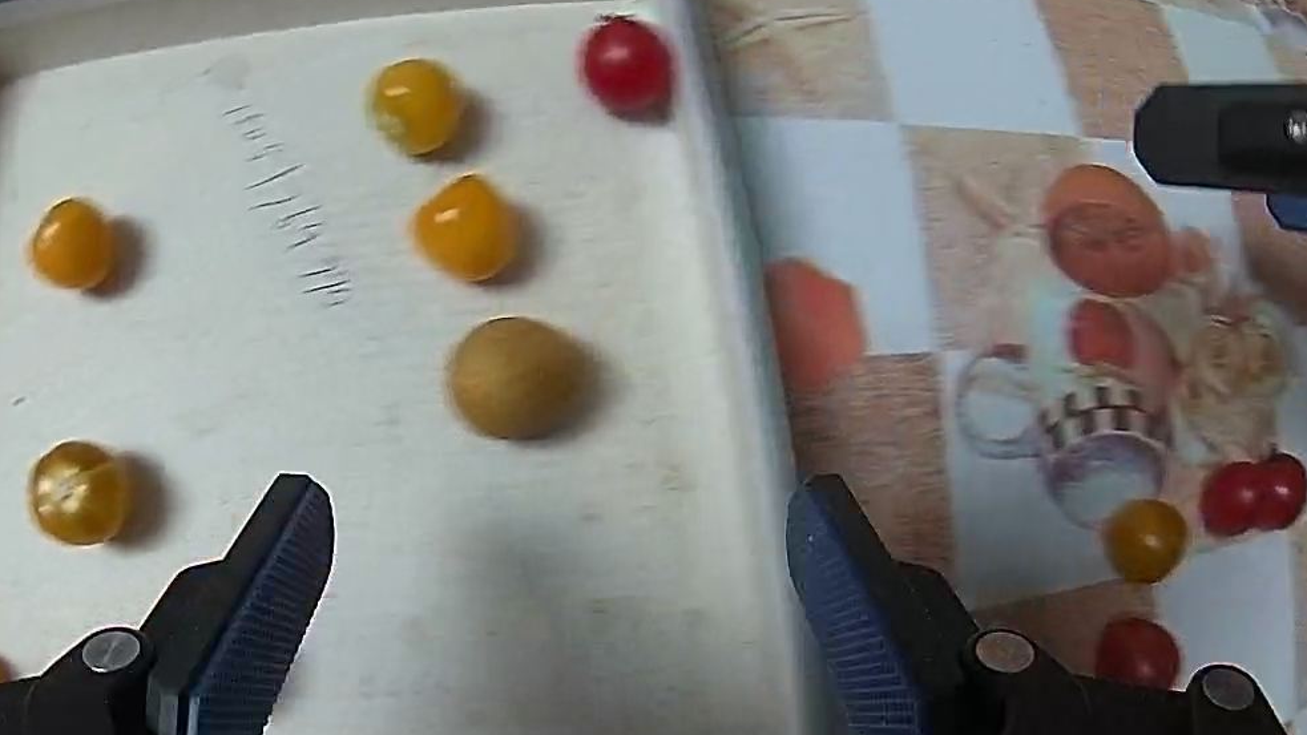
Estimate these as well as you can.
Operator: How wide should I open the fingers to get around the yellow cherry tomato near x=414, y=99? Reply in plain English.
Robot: Around 2.3 centimetres, I'd say.
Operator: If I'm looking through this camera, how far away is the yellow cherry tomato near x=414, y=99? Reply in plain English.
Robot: Roughly 18.1 centimetres from the viewpoint.
